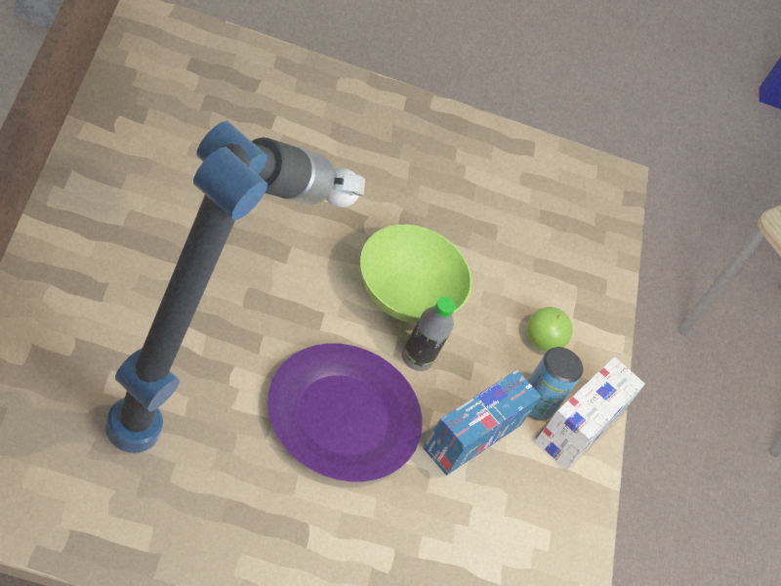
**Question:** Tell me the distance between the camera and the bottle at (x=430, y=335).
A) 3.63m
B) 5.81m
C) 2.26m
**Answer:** C

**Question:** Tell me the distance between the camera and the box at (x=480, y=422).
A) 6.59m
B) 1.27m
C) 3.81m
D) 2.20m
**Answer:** D

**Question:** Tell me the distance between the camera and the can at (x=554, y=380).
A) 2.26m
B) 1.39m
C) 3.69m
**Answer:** A

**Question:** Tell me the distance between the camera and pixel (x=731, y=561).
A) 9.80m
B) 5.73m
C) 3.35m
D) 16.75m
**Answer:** C

